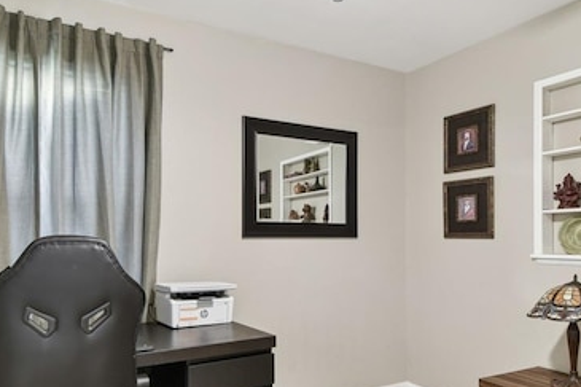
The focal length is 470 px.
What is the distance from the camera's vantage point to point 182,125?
284 cm

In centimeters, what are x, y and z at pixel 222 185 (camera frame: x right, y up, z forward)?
(-44, 4, 296)

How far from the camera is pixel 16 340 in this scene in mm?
1376

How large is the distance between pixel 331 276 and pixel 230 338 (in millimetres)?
1431

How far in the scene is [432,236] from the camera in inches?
142

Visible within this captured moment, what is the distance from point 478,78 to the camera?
133 inches

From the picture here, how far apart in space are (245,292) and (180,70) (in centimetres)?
143

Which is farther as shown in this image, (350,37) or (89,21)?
(350,37)

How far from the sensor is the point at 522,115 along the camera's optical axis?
121 inches

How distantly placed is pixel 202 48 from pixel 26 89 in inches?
42.8

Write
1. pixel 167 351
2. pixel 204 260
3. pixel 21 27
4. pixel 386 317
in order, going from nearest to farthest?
1. pixel 167 351
2. pixel 21 27
3. pixel 204 260
4. pixel 386 317

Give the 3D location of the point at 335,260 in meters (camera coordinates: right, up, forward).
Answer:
(0.32, -0.49, 3.42)

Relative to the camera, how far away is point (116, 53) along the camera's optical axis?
2.58 meters

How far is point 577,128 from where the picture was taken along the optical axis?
9.32ft

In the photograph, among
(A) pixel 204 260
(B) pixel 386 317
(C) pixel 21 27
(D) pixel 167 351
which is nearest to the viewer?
(D) pixel 167 351

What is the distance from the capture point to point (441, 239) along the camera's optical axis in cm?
353

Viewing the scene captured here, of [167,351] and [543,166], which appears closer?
[167,351]

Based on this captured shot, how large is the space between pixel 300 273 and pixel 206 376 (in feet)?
4.54

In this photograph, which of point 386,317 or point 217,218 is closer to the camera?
point 217,218

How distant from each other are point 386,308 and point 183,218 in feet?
5.85

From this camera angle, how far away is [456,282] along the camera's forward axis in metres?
3.39

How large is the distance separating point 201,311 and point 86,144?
106cm

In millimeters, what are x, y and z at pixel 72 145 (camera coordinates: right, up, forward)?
(-1135, 243, 2400)
